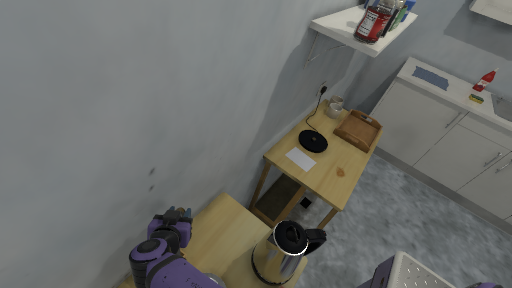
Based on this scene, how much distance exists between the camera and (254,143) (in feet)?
3.490

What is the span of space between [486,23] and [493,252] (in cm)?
198.7

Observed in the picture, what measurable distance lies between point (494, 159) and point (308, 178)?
1.868 m

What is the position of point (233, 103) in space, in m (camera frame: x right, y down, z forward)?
(-0.064, -0.116, 0.701)

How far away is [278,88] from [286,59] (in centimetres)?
12.3

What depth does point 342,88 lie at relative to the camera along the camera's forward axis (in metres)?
2.290

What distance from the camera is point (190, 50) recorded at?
450mm

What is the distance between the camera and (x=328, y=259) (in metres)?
1.753

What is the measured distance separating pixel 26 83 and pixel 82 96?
0.208 ft

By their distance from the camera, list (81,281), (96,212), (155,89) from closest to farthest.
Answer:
(155,89)
(96,212)
(81,281)

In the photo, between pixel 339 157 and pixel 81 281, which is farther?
pixel 339 157

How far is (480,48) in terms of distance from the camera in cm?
220.2

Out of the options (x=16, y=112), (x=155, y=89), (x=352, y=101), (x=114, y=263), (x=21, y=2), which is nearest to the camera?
(x=21, y=2)

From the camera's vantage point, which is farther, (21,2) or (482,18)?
(482,18)

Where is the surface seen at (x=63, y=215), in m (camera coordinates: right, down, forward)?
(-0.334, 0.124, 0.424)

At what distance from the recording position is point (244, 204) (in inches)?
63.56

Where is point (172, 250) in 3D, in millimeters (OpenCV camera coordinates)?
(-184, 235, 539)

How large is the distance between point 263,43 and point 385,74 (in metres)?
2.594

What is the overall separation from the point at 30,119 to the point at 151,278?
303 millimetres

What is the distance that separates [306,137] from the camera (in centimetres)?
144.2

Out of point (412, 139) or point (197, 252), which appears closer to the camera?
point (197, 252)

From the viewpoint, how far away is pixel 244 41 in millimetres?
573

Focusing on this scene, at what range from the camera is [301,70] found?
102.8 centimetres
